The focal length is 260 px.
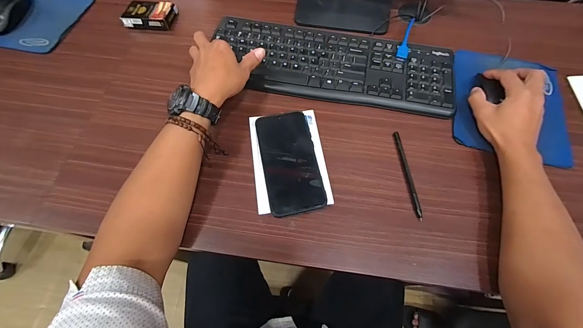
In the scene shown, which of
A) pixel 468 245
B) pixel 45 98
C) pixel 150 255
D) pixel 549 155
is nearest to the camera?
pixel 150 255

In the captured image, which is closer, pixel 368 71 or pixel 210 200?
pixel 210 200

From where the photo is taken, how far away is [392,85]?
17.32 inches

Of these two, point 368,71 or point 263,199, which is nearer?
point 263,199

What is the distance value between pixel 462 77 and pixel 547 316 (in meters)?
0.379

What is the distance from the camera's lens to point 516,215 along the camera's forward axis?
326mm

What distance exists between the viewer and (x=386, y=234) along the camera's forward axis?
14.06 inches

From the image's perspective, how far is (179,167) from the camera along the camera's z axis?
1.054 ft

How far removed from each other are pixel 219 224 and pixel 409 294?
3.175 feet

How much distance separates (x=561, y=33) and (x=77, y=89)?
0.954 m

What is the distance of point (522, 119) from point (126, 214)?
0.521m

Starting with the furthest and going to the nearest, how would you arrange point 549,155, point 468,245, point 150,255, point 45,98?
point 45,98 > point 549,155 > point 468,245 > point 150,255

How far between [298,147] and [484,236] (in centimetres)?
28.2

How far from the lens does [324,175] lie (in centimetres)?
38.5

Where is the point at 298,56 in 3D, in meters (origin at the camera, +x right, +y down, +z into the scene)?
(0.013, -0.192, 0.465)

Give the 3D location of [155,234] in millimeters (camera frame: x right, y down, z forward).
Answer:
(-158, 81, 302)

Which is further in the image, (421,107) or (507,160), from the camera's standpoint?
(421,107)

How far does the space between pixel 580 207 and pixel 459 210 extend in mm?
223

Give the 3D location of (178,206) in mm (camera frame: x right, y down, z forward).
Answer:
(-141, 53, 326)

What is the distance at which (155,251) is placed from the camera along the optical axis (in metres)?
0.302

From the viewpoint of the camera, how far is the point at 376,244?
0.352 m

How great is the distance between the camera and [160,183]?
30.7 centimetres

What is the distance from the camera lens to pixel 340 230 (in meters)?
0.358
